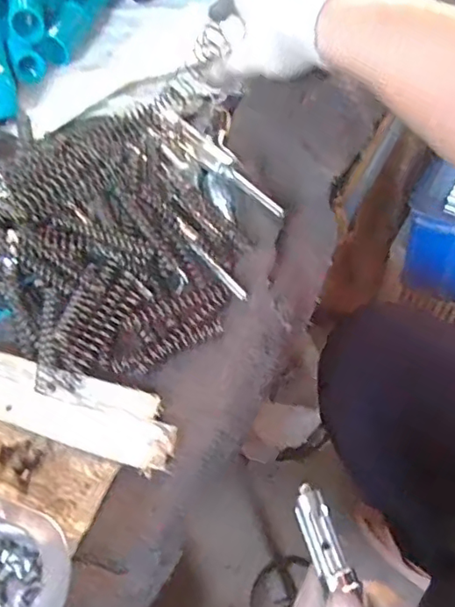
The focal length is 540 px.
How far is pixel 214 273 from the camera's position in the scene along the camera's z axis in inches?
14.70

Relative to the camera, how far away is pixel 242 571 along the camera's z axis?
0.832 m

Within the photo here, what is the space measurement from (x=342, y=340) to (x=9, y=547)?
389 mm

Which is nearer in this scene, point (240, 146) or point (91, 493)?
point (91, 493)

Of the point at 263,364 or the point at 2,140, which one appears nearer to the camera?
the point at 263,364

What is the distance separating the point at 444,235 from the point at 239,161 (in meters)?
0.365

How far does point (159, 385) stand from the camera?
335mm

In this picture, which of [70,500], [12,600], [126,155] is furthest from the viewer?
[126,155]

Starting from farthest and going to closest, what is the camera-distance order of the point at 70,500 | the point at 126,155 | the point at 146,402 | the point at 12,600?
1. the point at 126,155
2. the point at 146,402
3. the point at 70,500
4. the point at 12,600

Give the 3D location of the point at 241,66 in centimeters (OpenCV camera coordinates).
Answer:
(1.2, -18.2, 44.8)

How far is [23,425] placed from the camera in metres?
0.325

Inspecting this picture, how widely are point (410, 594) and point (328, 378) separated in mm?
462

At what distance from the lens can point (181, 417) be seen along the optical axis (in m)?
0.320

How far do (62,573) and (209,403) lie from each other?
0.418ft

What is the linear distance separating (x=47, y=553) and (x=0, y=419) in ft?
0.370

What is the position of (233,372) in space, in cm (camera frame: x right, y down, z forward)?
(0.4, 4.5, 33.6)

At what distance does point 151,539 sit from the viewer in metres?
0.279

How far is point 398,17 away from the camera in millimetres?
374

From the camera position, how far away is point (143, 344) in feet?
1.143

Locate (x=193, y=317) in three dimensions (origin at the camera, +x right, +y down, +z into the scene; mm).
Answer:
(-22, 10, 354)

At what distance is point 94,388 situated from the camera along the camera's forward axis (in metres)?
0.332

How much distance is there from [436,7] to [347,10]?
0.197 feet

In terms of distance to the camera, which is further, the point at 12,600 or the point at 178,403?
the point at 178,403
